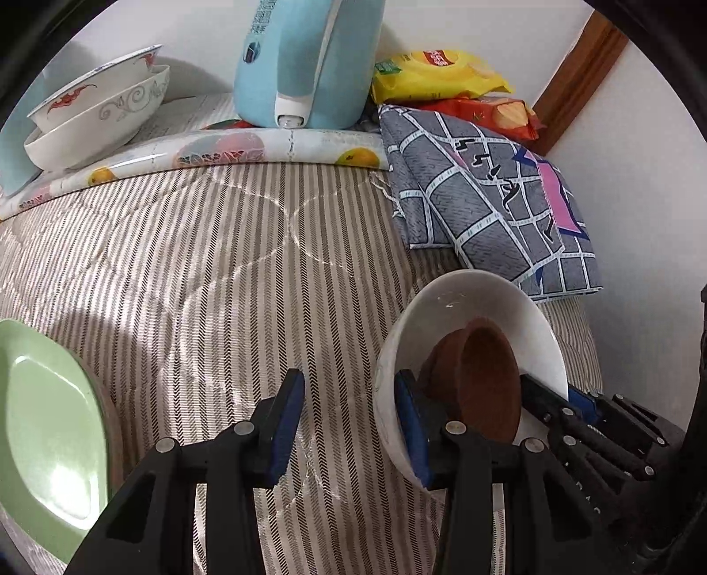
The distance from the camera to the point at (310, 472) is thirteen centimetres.
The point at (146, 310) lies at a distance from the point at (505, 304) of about twenty-two centimetres.
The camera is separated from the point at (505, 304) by thirteen centimetres.
